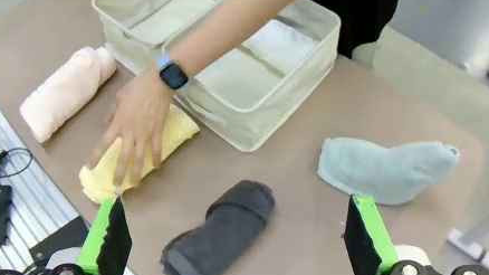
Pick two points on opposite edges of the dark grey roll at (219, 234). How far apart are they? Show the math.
True span ≈ 7.5 cm
Edges: (206, 219), (239, 256)
Span in pixels = sqrt((239 - 206)^2 + (256 - 219)^2) = 50 px
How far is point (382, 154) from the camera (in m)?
0.584
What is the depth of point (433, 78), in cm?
193.9
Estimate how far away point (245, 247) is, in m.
0.590
